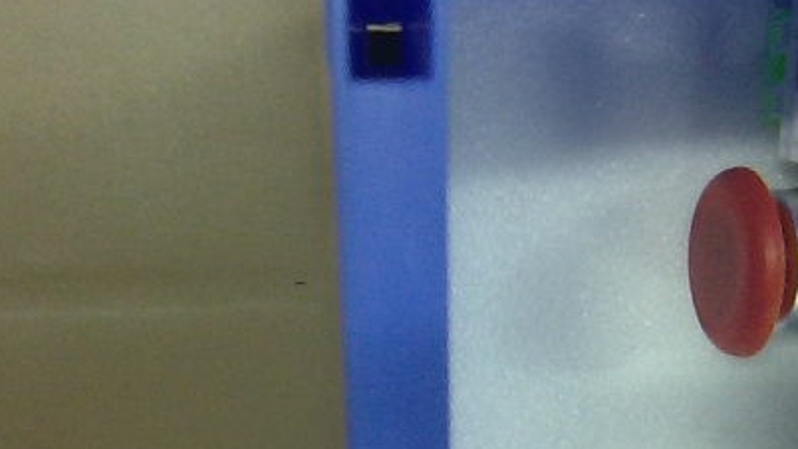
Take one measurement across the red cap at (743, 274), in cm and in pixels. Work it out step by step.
Physical span: about 3.8 cm
Edge pixels: (743, 167), (743, 354)
Span in pixels = 354 - 167 = 187 px
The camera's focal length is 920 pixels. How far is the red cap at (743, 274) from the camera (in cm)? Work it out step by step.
Depth = focal length * physical span / span in pixels = 920 * 3.8 / 187 = 18.7 cm
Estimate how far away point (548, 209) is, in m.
0.214
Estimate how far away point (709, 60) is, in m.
0.203
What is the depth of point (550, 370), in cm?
22.4
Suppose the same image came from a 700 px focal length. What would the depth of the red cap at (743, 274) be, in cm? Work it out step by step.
Depth = focal length * physical span / span in pixels = 700 * 3.8 / 187 = 14.2 cm
